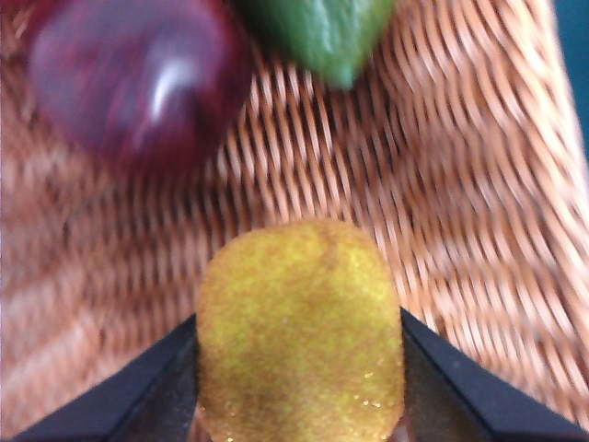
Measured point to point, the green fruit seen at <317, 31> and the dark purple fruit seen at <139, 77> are 5 cm apart.
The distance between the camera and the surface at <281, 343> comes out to 10 cm.
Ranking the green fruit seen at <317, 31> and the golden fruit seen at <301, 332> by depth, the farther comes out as the green fruit.
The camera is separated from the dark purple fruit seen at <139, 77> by 11 cm.
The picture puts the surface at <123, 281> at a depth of 17 cm.
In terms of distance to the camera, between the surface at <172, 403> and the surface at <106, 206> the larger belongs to the surface at <106, 206>.
